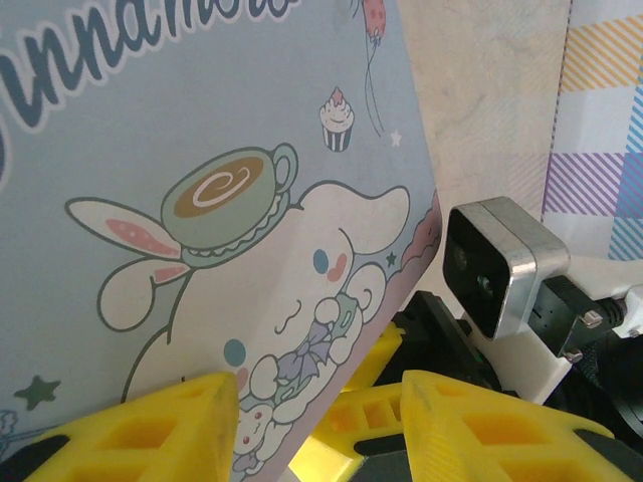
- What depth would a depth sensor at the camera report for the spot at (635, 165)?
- Roughly 52.6 centimeters.
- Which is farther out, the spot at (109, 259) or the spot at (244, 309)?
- The spot at (244, 309).
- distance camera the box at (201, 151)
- Roughly 8.1 centimeters.
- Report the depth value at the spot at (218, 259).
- Roughly 8.6 centimeters.
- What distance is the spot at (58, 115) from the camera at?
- Roughly 6.3 centimeters.
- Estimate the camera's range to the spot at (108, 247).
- Roughly 7.2 centimeters.
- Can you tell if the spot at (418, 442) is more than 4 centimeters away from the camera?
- Yes.
